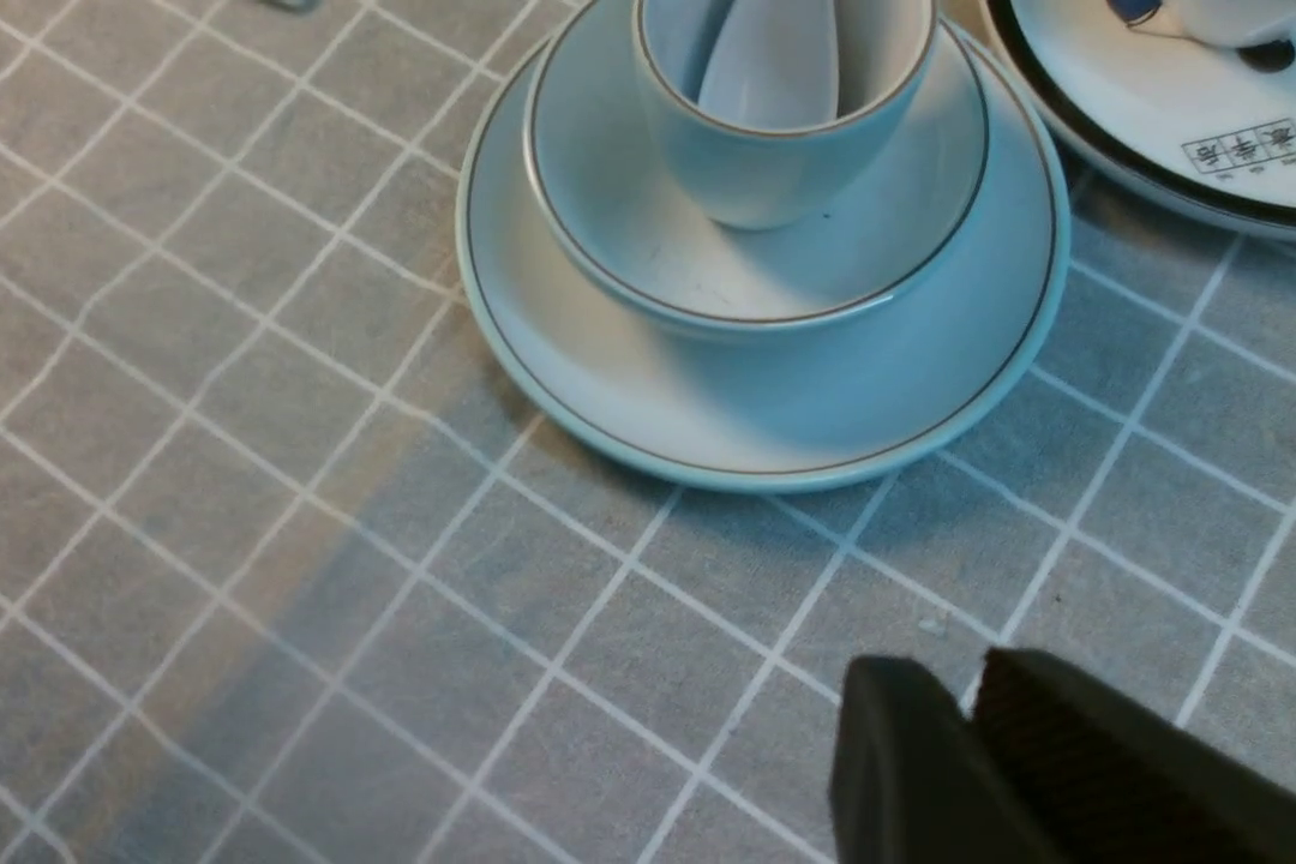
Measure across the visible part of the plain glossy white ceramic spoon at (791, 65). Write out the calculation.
True size: about 3.6 cm
Edge pixels: (708, 65), (837, 65)
Size in pixels = 837 - 708 = 129 px
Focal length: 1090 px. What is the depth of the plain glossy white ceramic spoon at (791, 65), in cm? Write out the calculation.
Depth = focal length * true size / size in pixels = 1090 * 3.6 / 129 = 30.4 cm
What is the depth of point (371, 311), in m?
0.353
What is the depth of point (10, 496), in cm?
34.0
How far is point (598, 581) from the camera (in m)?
0.318
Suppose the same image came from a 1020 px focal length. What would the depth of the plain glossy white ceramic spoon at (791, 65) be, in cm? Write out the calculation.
Depth = focal length * true size / size in pixels = 1020 * 3.6 / 129 = 28.5 cm
